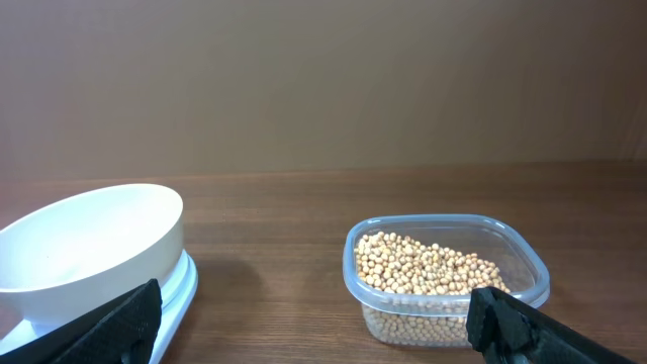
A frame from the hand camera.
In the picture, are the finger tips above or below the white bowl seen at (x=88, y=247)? The finger tips appear below the white bowl seen at (x=88, y=247) in the picture.
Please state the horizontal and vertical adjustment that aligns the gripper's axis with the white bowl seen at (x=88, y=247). It's 26.1 cm to the left and 14.6 cm down in the gripper's frame.
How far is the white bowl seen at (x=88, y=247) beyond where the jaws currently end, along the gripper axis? 22.6 cm forward.
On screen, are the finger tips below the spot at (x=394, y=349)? No.
